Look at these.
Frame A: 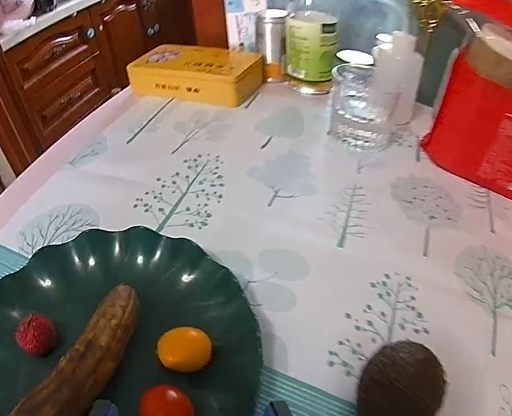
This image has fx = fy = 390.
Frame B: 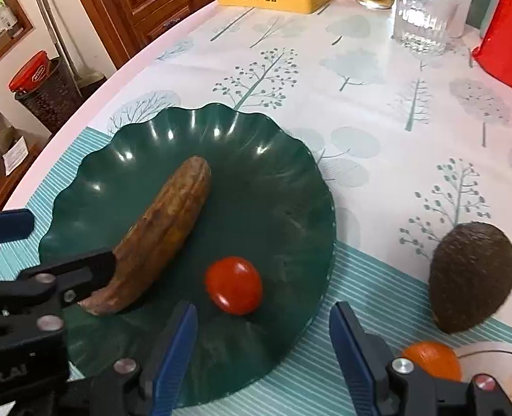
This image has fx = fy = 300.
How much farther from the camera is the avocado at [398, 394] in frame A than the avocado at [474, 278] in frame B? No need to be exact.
0.07 m.
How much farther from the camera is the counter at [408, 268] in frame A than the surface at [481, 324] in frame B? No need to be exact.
0.17 m.
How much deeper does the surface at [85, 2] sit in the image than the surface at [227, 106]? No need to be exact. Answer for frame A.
0.73 m.
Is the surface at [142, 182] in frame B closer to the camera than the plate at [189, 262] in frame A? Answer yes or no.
Yes.
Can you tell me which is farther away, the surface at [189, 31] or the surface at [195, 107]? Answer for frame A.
The surface at [189, 31].
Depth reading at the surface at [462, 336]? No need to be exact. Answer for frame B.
0.16 m.
